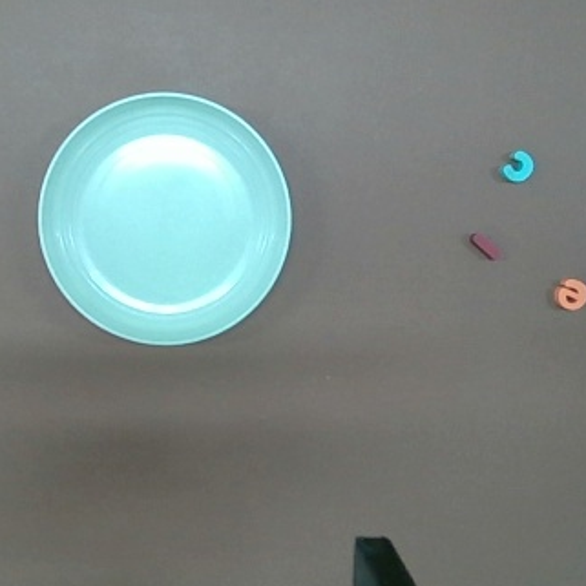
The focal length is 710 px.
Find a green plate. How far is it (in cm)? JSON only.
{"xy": [163, 194], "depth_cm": 57.0}
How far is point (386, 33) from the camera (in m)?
0.563
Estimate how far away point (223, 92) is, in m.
0.565
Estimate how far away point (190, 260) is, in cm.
57.6
